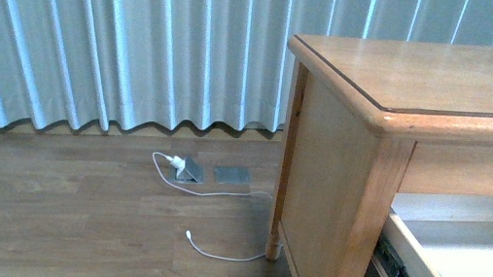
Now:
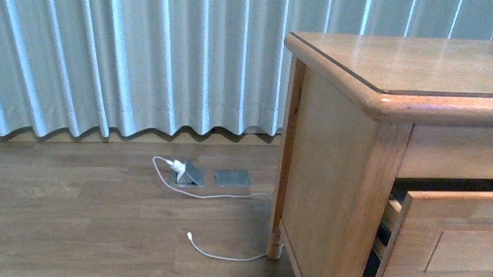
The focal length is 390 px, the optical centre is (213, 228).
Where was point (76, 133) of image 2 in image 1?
[75, 125]
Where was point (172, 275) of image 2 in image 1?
[170, 274]
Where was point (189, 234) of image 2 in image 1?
[187, 233]
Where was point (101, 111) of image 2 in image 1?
[101, 104]
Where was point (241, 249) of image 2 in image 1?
[239, 248]
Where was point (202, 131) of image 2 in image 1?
[203, 126]
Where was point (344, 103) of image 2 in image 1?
[347, 115]
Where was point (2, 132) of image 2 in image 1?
[0, 123]
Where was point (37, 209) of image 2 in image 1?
[35, 204]
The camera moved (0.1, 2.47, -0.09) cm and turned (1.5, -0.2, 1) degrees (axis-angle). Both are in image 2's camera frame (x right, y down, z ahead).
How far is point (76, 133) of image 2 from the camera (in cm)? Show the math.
Match in image 1: (75, 125)
Lens distortion: small
Without the rotation = (75, 125) rotated by (-1.5, 0.2, -1) degrees = (76, 138)
Parallax in y = 138 − 133 = 5 px, too small to triangulate
Depth by eye ≈ 149.7 cm
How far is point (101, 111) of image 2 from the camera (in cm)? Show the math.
Match in image 1: (101, 104)
Lens distortion: small
Without the rotation = (101, 104) rotated by (-1.5, 0.2, -1) degrees = (101, 117)
Parallax in y = 117 − 111 = 6 px, too small to triangulate
Depth by eye ≈ 145.7 cm
